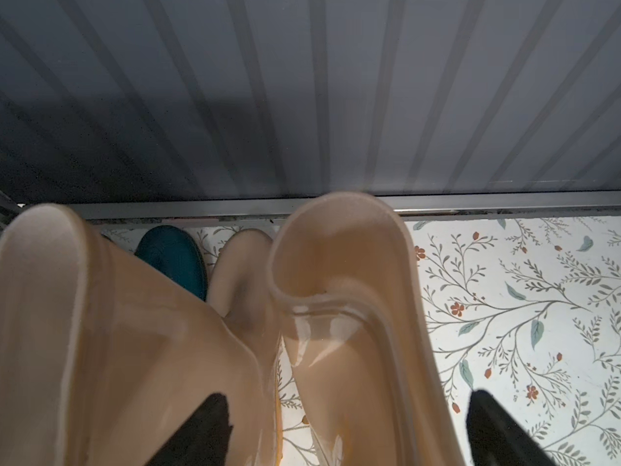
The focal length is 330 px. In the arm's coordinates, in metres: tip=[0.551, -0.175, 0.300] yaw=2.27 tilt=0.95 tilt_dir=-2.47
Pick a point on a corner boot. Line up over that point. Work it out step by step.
Corner boot: at (97, 354)
Spot straight below the gripper: (335, 404)
Error right in the picture: about -0.087 m
Error up in the picture: about 0.016 m
Picture right, in the arm's axes = (cos(yaw), sin(yaw)) = (cos(2.27), sin(2.27)) = (-0.644, 0.765)
Picture up, in the arm's axes = (-sin(yaw), cos(yaw)) = (-0.765, -0.644)
Move = error right * picture right + error up * picture up = -0.087 * (-0.644, 0.765) + 0.016 * (-0.765, -0.644) = (0.044, -0.077) m
Target = tip + move = (0.551, -0.175) + (0.044, -0.077) = (0.595, -0.252) m
Distance to move = sqrt(0.044^2 + (-0.077)^2) = 0.089 m
Lined up to begin with (within 0.02 m)? 0.089 >= 0.02, so no
